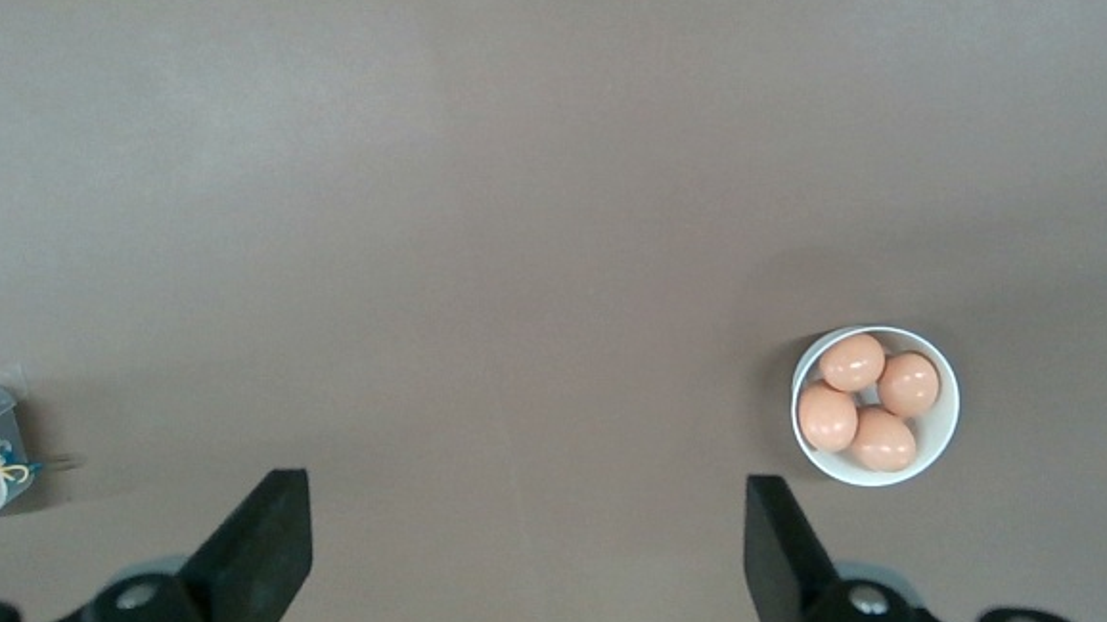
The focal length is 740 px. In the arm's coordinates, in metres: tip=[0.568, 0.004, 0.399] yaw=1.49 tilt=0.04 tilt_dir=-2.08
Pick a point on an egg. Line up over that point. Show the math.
Egg: pixel (828, 410)
Where the gripper would land: (585, 249)
Gap right in the image ≈ 0.169 m
Gap up in the image ≈ -0.111 m
Image right, in the arm's axes = (cos(yaw), sin(yaw)) = (cos(1.49), sin(1.49)) = (0.081, 0.997)
Image up, in the arm's axes = (-sin(yaw), cos(yaw)) = (-0.997, 0.081)
Move = gap right × image right + gap up × image up = 0.169 × (0.081, 0.997) + (-0.111) × (-0.997, 0.081) = (0.124, 0.160) m
New position = tip + move = (0.568, 0.004) + (0.124, 0.160) = (0.692, 0.164) m
Length of the move = √(0.124² + 0.160²) = 0.202 m
Lined up before the move (within 0.02 m)? 0.202 ≥ 0.02, so no
